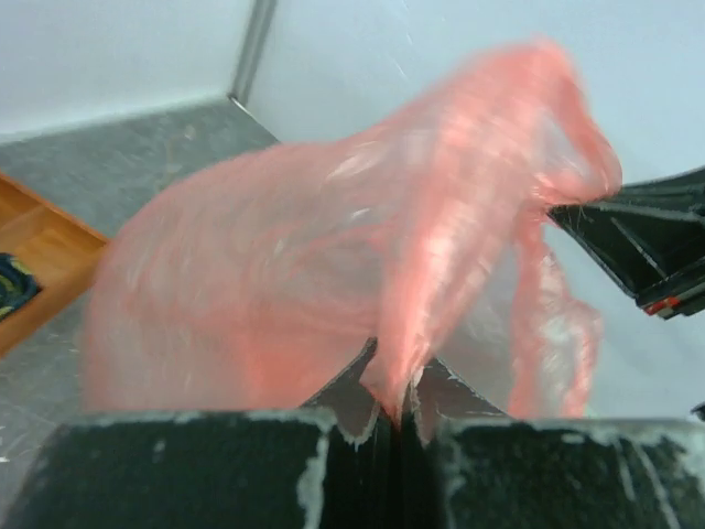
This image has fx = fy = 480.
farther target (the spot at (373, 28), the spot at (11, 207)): spot at (373, 28)
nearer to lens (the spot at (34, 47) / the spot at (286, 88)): spot at (34, 47)
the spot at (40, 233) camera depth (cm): 59
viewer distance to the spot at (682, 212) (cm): 24
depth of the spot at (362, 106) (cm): 81
